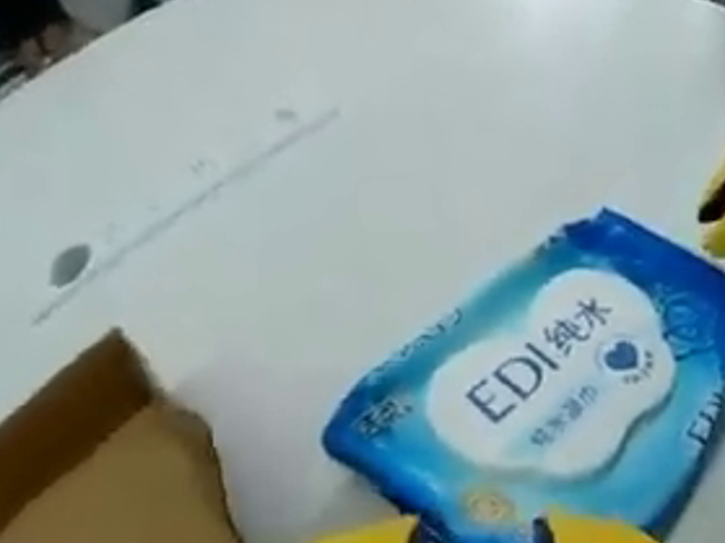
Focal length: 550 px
How much more distant from the viewpoint is the point at x=89, y=146 than the wipes pack at pixel x=544, y=391, in centimetres? Answer: 31.0 centimetres.
Roughly how far is the wipes pack at pixel x=544, y=391 from the white round worktop at pixel x=411, y=100 in the actual scene, in centimetres? Answer: 29.6 centimetres.
I want to know how far the point at x=546, y=468 is from the camera. Answer in centimetres. Answer: 17.3 centimetres.
how far away is the tabletop at pixel x=492, y=74 from the camera in this shot
Answer in centimetres. Answer: 43.4 centimetres.
am i right that the white round worktop at pixel x=411, y=100 is further from camera than the point at x=245, y=396
(yes/no) Answer: Yes.
How far back from the lens is the point at x=492, y=71, in centimetres? Answer: 43.9 centimetres.
Is it the case that the point at x=315, y=484 is closer to the camera than the point at x=300, y=196? (yes/no) Answer: Yes.
Where along the depth axis is the point at x=320, y=302, counting from the camera, in centimetres? Answer: 30.0 centimetres.
